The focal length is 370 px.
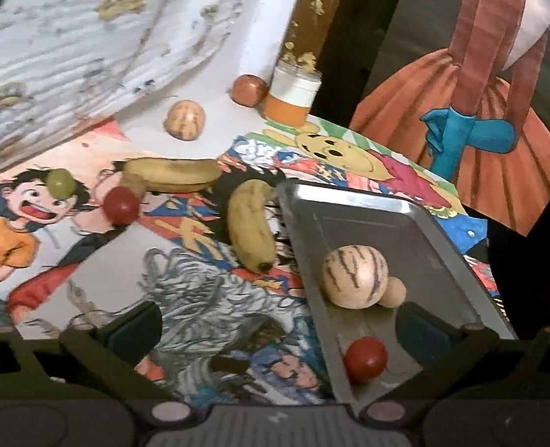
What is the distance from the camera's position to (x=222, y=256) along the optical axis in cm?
28.8

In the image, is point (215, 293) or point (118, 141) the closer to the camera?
point (215, 293)

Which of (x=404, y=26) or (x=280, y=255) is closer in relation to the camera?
(x=280, y=255)

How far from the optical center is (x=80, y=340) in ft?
0.263

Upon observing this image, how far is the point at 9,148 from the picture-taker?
0.786ft

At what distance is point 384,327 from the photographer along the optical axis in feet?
0.912

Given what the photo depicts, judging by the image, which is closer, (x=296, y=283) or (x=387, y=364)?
(x=387, y=364)

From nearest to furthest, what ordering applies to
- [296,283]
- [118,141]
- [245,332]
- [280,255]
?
[245,332] → [296,283] → [280,255] → [118,141]

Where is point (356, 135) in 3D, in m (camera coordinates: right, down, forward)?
(0.158, -0.172, 0.689)

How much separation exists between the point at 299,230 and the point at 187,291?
0.133 metres

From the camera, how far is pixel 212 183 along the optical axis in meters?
0.362

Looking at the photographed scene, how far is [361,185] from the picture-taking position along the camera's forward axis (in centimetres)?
47.5

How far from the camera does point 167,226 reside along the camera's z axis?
29.1 centimetres

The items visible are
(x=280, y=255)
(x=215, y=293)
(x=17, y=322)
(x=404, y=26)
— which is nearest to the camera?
(x=17, y=322)

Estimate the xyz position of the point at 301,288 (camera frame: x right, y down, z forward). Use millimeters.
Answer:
(21, 52, 290)

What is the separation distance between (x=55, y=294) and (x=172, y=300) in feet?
0.258

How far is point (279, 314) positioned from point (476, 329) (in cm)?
17.5

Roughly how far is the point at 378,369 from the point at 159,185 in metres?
0.240

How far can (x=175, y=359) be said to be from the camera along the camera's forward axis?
197mm

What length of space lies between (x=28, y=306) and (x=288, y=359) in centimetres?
16.6

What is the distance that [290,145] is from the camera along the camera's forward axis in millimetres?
557

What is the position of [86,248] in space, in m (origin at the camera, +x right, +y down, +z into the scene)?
(-0.139, 0.019, 0.245)

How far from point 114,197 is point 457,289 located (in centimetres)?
33.7
